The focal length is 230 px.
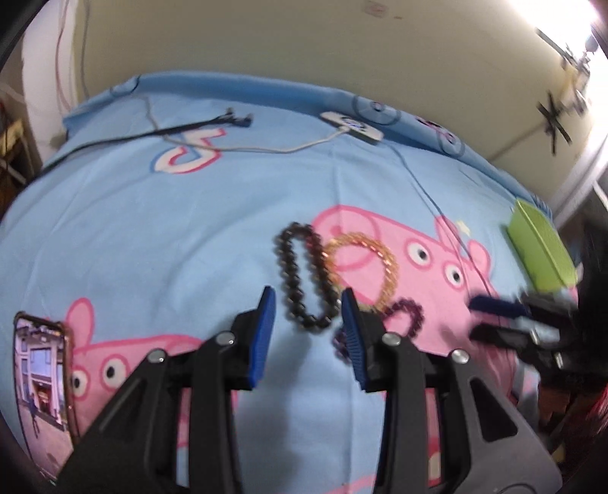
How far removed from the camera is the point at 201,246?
0.150m

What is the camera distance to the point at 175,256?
140 millimetres

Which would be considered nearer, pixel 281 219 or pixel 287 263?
pixel 287 263

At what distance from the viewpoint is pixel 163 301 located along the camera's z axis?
12.0 centimetres

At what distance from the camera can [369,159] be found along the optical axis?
0.907 ft

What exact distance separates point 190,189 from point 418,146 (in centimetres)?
36.2

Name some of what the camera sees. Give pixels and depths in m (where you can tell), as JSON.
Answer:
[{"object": "green tray", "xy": [540, 243]}, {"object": "phone", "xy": [42, 376]}, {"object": "white charger", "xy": [352, 127], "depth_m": 0.308}]

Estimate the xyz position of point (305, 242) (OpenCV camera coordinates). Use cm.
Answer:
(-0.1, 0.1, 17.4)

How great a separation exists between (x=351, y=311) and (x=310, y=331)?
0.048 meters

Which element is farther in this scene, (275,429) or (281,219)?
(281,219)

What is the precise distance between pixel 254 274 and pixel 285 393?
7.7 centimetres

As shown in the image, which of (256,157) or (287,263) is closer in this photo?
(287,263)

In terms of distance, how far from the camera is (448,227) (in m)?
0.237

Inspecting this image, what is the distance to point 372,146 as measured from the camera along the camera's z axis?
0.304 m

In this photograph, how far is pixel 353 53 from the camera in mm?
269

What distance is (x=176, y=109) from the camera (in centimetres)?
25.8

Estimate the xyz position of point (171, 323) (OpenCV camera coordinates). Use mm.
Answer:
(-78, 48, 114)
